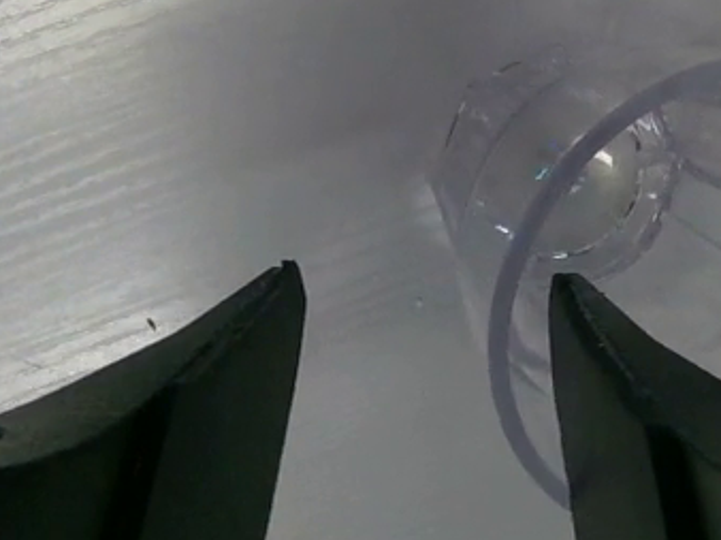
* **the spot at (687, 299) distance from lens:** 223 mm
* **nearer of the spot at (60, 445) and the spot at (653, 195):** the spot at (60, 445)
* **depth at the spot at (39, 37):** 180 mm
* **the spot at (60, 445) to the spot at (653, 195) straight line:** 173 mm
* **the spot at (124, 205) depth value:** 196 mm
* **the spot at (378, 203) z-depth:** 203 mm
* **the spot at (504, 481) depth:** 237 mm
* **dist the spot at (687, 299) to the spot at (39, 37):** 173 mm
